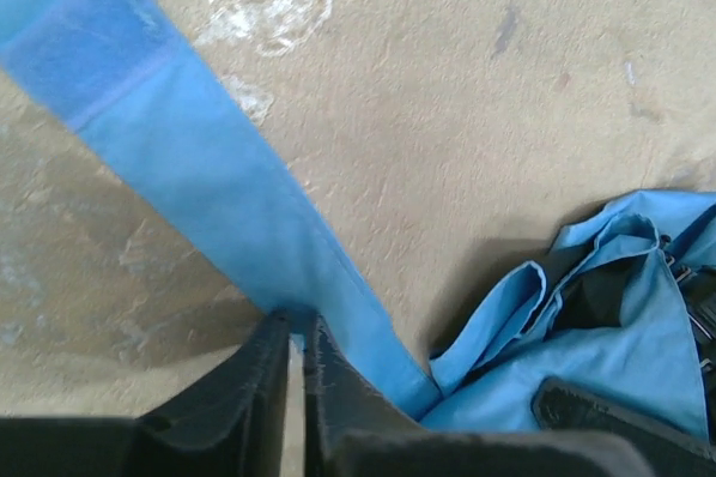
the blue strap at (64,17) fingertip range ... 93 mm
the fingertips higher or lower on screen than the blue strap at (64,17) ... lower
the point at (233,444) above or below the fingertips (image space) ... below
